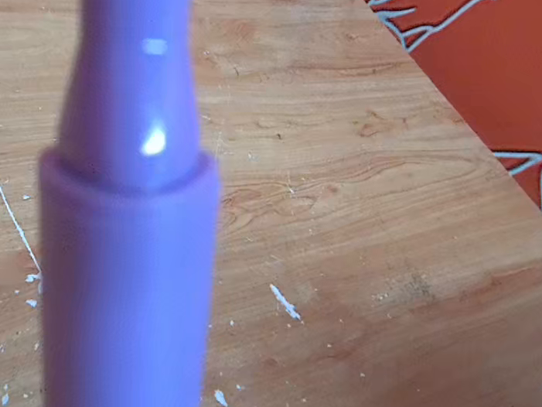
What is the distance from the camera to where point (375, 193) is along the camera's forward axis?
0.53 m

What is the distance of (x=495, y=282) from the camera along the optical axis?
0.54 meters

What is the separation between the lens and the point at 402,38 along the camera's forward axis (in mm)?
823

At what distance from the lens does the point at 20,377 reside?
256mm

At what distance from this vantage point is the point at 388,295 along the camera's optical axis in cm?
45.6

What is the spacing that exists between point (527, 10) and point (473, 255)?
0.32 metres

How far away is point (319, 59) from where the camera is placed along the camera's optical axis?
61.4cm

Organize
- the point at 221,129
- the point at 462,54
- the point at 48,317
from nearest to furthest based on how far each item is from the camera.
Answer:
the point at 48,317 < the point at 221,129 < the point at 462,54

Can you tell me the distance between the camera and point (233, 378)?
0.34m

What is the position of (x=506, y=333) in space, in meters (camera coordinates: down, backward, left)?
(0.098, -0.507, -0.175)

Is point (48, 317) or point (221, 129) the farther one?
point (221, 129)

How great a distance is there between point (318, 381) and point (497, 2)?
0.55 metres

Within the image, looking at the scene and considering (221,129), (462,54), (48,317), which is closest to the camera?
(48,317)

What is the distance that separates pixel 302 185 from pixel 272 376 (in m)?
0.17

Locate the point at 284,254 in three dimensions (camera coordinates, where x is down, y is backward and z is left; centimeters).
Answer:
(3.6, -41.9, -0.5)

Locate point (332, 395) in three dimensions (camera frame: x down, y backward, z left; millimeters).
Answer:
(116, -371, -34)

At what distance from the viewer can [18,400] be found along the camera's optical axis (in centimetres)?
25.0

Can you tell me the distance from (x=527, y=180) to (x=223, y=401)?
0.55 meters

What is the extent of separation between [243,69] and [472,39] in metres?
0.36

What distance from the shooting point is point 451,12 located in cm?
77.5

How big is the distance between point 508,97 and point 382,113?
21.1cm
